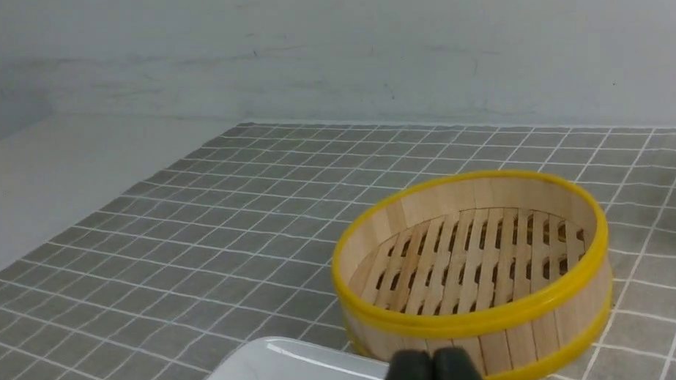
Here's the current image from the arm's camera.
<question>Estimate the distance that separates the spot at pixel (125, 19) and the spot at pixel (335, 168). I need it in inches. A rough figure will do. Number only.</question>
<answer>20</answer>
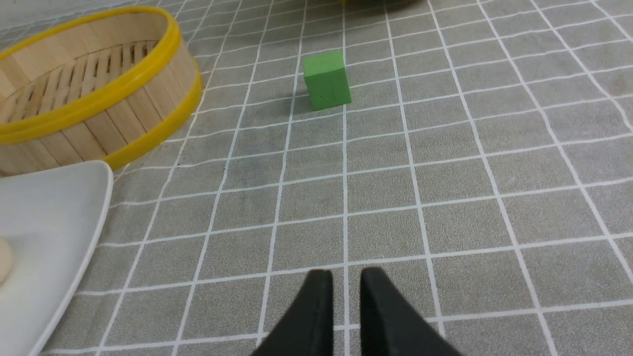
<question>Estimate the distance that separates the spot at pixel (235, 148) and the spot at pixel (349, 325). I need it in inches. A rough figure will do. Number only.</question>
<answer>8</answer>
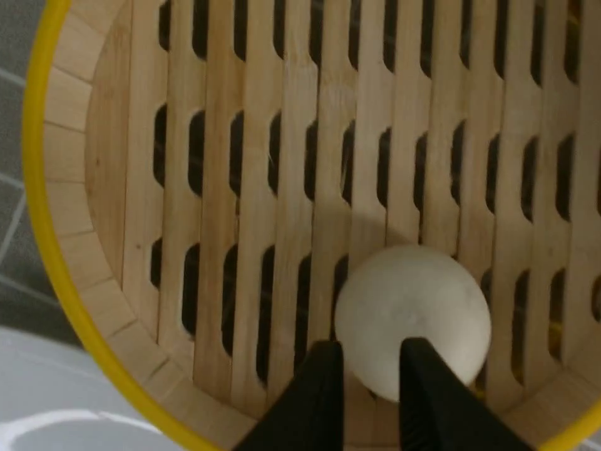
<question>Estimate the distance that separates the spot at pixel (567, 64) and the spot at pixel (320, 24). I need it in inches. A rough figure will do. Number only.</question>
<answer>4</answer>
